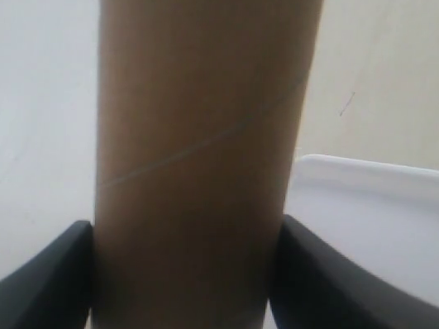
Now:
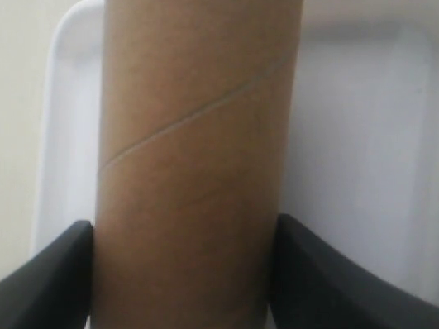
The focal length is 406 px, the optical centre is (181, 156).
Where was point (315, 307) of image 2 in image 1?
on the gripper
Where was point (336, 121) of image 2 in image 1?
out of view
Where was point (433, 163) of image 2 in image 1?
out of view
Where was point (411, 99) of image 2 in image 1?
out of view
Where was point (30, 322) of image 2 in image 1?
on the gripper
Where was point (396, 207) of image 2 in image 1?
out of view
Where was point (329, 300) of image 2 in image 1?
on the gripper
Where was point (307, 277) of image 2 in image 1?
on the gripper
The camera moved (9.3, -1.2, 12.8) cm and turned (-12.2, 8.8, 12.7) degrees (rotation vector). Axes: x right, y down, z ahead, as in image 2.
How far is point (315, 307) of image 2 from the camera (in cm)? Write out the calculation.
Same point in image 1: it moves with the camera, so can't triangulate
Depth by eye ≈ 8.8 cm
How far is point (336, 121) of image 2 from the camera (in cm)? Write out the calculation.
Same point in image 1: out of view, so can't triangulate
Depth by eye ≈ 12.8 cm
